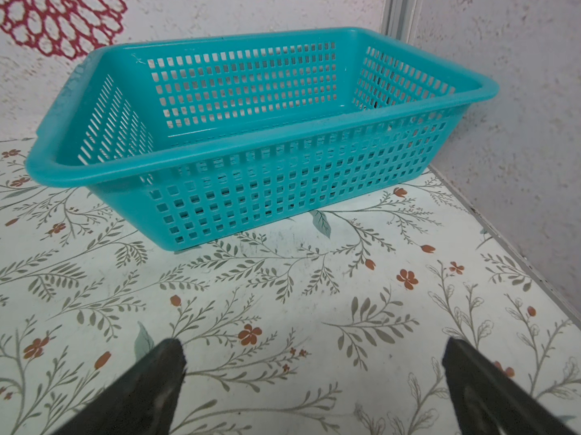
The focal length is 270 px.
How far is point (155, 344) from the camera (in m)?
0.183
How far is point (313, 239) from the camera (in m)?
0.251
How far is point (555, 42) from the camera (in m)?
0.247
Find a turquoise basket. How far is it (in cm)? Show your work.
Location: (303, 138)
Edges: (29, 157), (457, 123)
Size in pixels = √((457 − 29)² + (157 − 123)²) = 429 px
Actual size ≈ 31.5 cm
Distance = focal length × actual size / size in pixels = 270 × 31.5 / 429 = 19.8 cm
